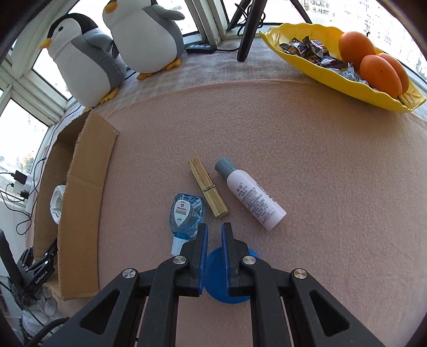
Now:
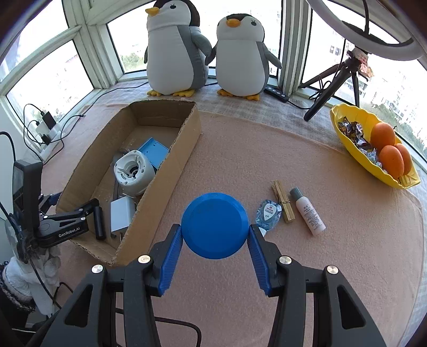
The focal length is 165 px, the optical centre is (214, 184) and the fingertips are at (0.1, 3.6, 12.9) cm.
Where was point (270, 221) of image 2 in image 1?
[189, 226]
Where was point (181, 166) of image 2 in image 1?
[97, 182]
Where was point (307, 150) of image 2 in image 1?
[244, 96]
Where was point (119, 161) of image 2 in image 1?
[51, 201]
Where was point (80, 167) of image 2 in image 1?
[38, 216]
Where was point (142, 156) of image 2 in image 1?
[61, 190]
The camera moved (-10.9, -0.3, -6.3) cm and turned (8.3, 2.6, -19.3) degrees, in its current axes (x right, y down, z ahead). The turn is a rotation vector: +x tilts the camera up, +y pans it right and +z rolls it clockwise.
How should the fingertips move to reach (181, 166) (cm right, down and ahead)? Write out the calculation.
Match in image 1: (97, 182)
Lens distortion: too large to triangulate
Depth ≈ 23.9 cm
Right of the camera = (x − centre x) × depth / focal length = (181 − 214) × 23.9 / 165 = -4.8 cm
Down from the camera = (y − centre y) × depth / focal length = (166 − 184) × 23.9 / 165 = -2.6 cm
From the fingertips = (right, down, depth) − fingertips = (-4.8, -2.6, 23.9) − (0.1, 3.6, 12.9) = (-4.9, -6.2, 11.0) cm
Between the fingers? no
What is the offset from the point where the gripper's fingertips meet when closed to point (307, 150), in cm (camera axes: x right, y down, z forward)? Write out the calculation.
Match in image 1: (244, 96)
Lens distortion: too large to triangulate
Depth ≈ 25.6 cm
Right of the camera ≈ 16.7 cm
Down from the camera ≈ -6.1 cm
From the fingertips = (right, down, depth) − fingertips = (16.7, -6.1, 25.6) − (0.1, 3.6, 12.9) = (16.6, -9.7, 12.7) cm
Between the fingers? no
